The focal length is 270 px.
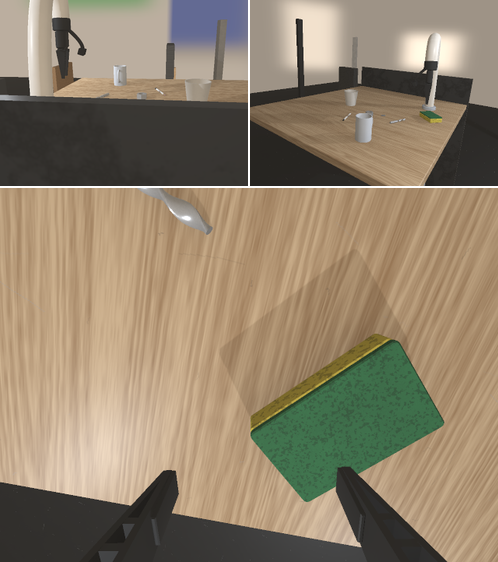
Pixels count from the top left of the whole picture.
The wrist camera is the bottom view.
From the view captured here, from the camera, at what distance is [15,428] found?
0.21m

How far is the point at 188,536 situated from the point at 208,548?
125mm

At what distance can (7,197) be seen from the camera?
0.16 m

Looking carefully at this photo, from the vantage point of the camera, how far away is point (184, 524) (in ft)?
4.26

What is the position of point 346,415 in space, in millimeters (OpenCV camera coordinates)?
(65, 27, 178)

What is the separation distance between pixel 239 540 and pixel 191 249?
4.845 feet

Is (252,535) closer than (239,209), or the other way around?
(239,209)

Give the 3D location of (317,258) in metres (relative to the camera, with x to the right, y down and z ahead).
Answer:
(0.045, -0.076, 0.174)

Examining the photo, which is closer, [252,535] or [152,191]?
[152,191]

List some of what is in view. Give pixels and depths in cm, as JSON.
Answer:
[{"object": "sponge", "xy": [345, 416], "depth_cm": 17.8}]

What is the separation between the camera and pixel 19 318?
0.609 feet

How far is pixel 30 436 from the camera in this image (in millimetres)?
215

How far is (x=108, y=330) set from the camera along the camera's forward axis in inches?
7.41

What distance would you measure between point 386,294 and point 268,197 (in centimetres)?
10.0

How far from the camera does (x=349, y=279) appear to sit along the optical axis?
0.585 ft

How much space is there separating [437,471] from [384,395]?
0.11m

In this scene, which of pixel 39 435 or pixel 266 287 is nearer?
pixel 266 287

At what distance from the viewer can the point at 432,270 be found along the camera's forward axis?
17.7 cm
